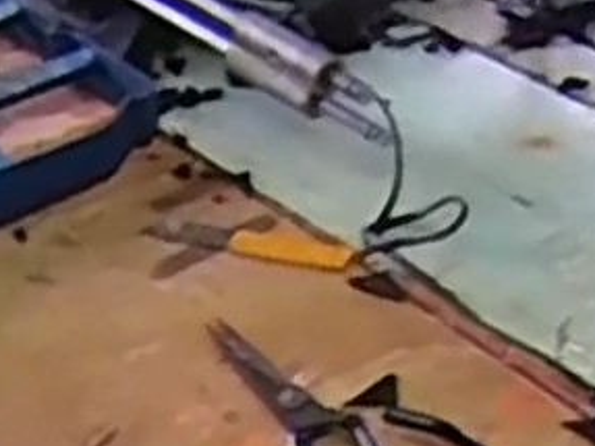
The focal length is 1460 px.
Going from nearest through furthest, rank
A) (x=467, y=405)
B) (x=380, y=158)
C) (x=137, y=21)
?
1. (x=467, y=405)
2. (x=380, y=158)
3. (x=137, y=21)

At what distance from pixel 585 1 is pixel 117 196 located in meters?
0.345

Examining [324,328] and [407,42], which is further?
[407,42]

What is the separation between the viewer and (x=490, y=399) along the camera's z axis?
2.241 feet

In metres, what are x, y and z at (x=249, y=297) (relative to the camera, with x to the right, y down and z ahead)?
(-0.023, 0.037, 0.742)

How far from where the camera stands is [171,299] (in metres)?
0.745

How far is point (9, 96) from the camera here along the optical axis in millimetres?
855

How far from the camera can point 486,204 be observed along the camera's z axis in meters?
0.802

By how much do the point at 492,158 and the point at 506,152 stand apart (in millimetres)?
12

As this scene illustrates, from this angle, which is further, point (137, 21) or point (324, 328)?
point (137, 21)

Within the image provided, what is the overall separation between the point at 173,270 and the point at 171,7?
198 millimetres

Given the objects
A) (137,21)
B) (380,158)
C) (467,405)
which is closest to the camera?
(467,405)

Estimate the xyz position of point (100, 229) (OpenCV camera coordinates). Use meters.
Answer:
(-0.103, 0.003, 0.795)

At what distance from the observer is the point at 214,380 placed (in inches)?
27.44

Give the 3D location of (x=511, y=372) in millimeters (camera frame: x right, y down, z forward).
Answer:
(103, 72, 699)

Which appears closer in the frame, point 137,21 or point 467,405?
point 467,405

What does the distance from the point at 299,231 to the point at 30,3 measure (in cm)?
28.4

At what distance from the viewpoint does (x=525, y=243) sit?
776mm

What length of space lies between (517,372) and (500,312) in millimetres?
47

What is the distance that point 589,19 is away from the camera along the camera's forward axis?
949 millimetres

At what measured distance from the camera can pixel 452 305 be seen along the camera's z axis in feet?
2.399

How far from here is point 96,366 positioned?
0.711m

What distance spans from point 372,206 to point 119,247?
134 mm
